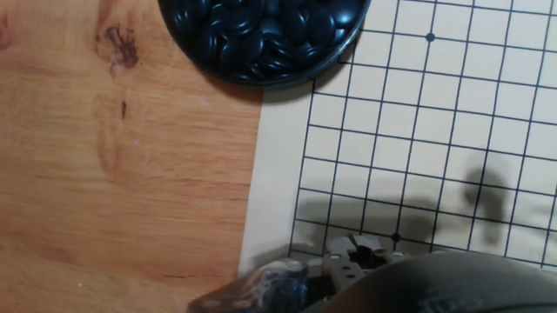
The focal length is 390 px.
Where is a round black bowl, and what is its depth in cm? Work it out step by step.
Position in the image: (297, 48)
Endpoints: (177, 43), (349, 43)
Size in the image = 349 - 177 = 172 px
True size ≈ 10.1 cm
Depth = focal length * true size / size in the image = 390 * 10.1 / 172 = 22.9 cm
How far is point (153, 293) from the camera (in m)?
0.29
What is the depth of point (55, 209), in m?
0.30
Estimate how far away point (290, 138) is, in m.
0.27
